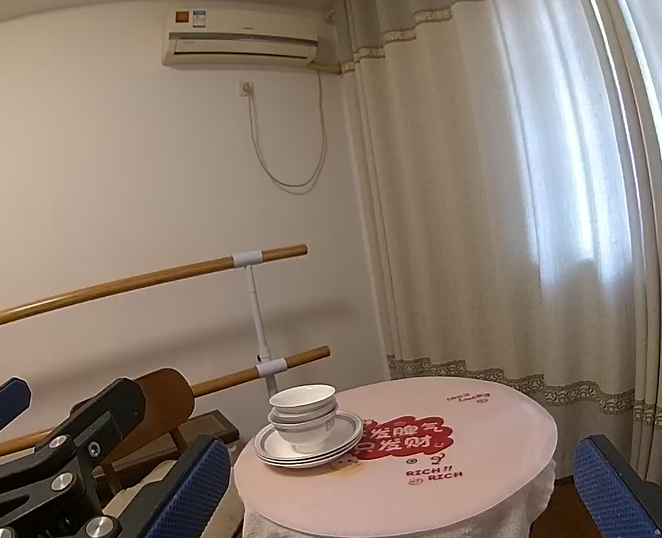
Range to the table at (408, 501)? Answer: ~1.7 ft
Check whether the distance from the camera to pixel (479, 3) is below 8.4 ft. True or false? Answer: True
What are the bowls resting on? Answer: The stacked bowls are resting on a stack of plates.
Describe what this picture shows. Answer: A robot gripper is in front of a round pink-topped table holding stacked dishes, in a room with wooden rails, a wall-mounted air conditioner and long curtains.
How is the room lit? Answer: Dim, with daylight through the curtains
